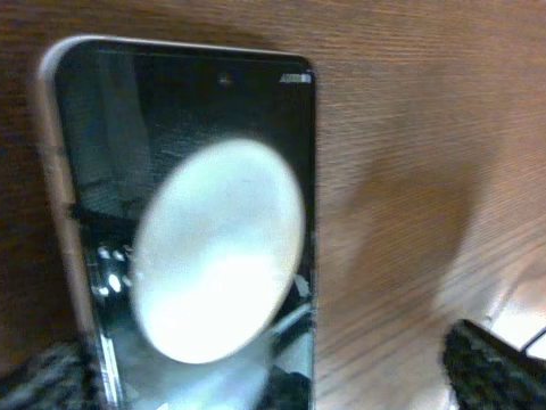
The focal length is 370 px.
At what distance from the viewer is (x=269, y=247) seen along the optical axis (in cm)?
10.9

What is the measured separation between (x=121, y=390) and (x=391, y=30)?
13.7 centimetres

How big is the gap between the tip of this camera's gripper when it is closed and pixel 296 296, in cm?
2.6

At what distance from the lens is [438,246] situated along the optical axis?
7.16 inches

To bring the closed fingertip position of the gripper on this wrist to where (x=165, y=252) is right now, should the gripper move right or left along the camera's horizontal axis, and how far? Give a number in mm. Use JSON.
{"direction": "left", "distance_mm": 32}

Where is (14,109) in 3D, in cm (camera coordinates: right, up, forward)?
(-5.0, 1.9, 7.6)

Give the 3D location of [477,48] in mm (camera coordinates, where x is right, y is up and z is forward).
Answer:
(93, 71, 160)

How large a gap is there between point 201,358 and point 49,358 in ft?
0.140

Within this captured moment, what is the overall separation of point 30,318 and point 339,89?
10.5 centimetres

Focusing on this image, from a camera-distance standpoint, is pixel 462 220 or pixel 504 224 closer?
pixel 462 220

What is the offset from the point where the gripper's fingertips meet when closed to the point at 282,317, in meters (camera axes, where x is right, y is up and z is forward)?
(-0.003, -0.002, 0.024)

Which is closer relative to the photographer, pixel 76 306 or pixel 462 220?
pixel 76 306

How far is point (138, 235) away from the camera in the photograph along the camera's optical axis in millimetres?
86

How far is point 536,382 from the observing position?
0.201 ft

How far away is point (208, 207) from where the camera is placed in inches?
3.73

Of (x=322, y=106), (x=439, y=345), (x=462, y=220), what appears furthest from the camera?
(x=439, y=345)

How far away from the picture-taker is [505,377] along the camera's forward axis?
0.231 ft

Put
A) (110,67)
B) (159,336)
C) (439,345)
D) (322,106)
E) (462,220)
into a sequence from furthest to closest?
(439,345)
(462,220)
(322,106)
(159,336)
(110,67)

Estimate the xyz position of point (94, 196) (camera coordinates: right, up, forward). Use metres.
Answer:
(-0.037, 0.002, 0.080)

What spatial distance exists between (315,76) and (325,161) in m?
0.030

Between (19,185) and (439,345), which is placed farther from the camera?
(439,345)

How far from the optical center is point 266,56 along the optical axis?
9.4cm

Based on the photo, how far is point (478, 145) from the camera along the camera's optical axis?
7.09 inches

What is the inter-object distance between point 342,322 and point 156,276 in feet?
0.293

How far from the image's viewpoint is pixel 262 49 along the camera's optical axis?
10.2cm

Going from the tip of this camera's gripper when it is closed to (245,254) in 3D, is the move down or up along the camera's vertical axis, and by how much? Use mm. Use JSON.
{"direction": "up", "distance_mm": 20}
